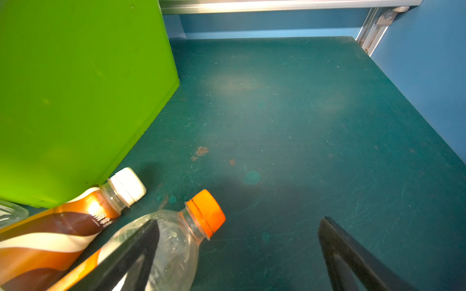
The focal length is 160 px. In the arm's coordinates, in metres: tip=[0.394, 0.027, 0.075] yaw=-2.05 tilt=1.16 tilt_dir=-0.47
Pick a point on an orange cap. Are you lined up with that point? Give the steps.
Orange cap: pixel (206, 212)
Going straight down, the gripper lands at: (234, 246)
Offset right in the image ≈ -0.019 m
Offset up in the image ≈ 0.014 m
Image right, in the arm's axes = (cos(yaw), sin(yaw)) = (cos(-2.05), sin(-2.05)) = (-0.461, -0.887)
Image up, in the arm's axes = (-sin(yaw), cos(yaw)) = (0.887, -0.461)
Move = offset right * image right + offset up * image up = -0.019 * (-0.461, -0.887) + 0.014 * (0.887, -0.461) = (0.021, 0.010) m
Target = tip + move = (0.394, 0.027) + (0.021, 0.010) = (0.415, 0.037) m
Distance to move = sqrt(0.021^2 + 0.010^2) = 0.023 m
Lined up (within 0.02 m)? 0.023 >= 0.02, so no
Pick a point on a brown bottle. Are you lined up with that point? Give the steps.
Brown bottle: pixel (63, 227)
Going straight down, the gripper lands at: (234, 246)
Offset right in the image ≈ -0.127 m
Offset up in the image ≈ 0.008 m
Image right, in the arm's axes = (cos(yaw), sin(yaw)) = (cos(-2.05), sin(-2.05)) = (-0.461, -0.887)
Image up, in the arm's axes = (-sin(yaw), cos(yaw)) = (0.887, -0.461)
Move = offset right * image right + offset up * image up = -0.127 * (-0.461, -0.887) + 0.008 * (0.887, -0.461) = (0.066, 0.109) m
Target = tip + move = (0.394, 0.027) + (0.066, 0.109) = (0.460, 0.136) m
Distance to move = sqrt(0.066^2 + 0.109^2) = 0.127 m
Lined up (within 0.02 m)? 0.127 >= 0.02, so no
